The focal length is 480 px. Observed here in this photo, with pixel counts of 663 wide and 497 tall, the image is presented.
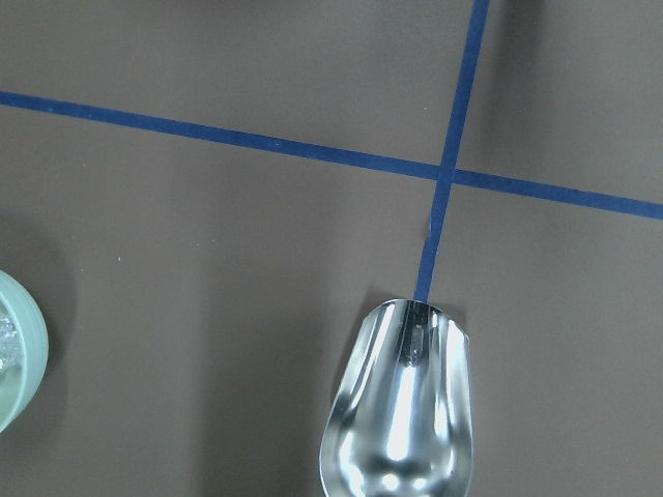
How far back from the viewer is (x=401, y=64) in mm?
324

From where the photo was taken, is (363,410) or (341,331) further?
(341,331)

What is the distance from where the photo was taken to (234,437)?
35.1cm

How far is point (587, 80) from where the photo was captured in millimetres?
314

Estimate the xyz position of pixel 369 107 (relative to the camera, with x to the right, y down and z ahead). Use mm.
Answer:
(25, -96, 327)

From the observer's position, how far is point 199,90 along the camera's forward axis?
1.105 feet

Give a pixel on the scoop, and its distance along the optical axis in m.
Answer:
(399, 415), 0.315 m

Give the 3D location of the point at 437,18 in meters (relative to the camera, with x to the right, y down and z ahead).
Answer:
(0.070, -0.153, 0.320)

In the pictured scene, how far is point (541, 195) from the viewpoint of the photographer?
12.64 inches

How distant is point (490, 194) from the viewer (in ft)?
1.064

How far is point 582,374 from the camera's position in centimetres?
32.7

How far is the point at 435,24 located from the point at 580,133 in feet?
0.395

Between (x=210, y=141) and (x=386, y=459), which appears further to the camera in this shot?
(x=210, y=141)

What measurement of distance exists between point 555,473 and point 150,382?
0.973 feet

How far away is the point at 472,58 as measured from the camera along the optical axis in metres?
0.319

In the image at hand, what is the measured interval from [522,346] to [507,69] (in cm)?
18.7

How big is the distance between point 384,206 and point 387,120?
58 millimetres
